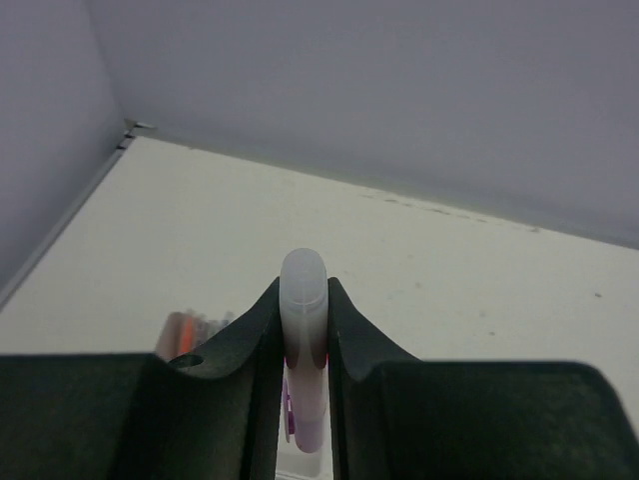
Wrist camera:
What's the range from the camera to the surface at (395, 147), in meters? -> Depth: 0.591 meters.
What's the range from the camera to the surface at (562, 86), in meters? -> Depth: 0.476 meters.
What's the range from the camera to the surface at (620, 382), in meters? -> Depth: 0.470 meters.
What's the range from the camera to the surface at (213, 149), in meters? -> Depth: 0.631 meters.
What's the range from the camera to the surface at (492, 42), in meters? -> Depth: 0.452 meters.
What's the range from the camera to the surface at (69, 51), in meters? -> Depth: 0.500 meters.
